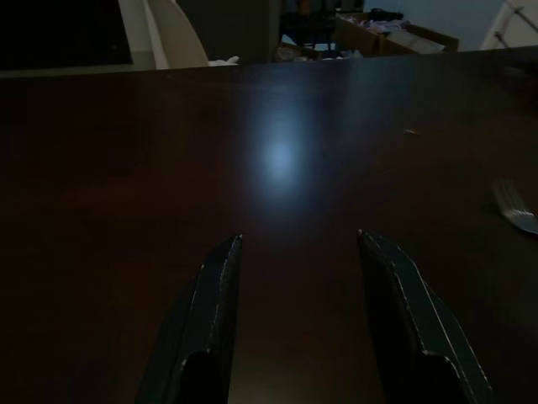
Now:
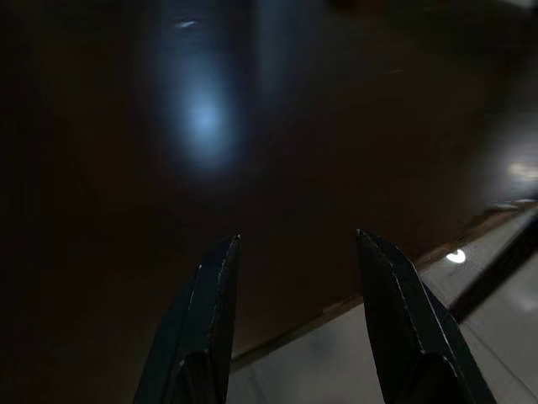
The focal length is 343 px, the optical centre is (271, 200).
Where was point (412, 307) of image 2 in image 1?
on the gripper
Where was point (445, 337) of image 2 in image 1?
on the gripper
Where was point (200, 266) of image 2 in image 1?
on the gripper
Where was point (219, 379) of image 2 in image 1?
on the gripper
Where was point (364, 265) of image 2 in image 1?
on the gripper
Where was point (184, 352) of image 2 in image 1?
on the gripper
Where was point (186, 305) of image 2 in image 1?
on the gripper
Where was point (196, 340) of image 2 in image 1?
on the gripper
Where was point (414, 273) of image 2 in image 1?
on the gripper
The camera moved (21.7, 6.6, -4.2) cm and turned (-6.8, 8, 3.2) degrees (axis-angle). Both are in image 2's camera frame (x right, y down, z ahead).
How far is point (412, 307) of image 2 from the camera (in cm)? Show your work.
Match in image 1: it moves with the camera, so can't triangulate
Depth ≈ 7.2 cm
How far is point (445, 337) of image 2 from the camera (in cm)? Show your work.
Match in image 1: it moves with the camera, so can't triangulate
Depth ≈ 6.7 cm
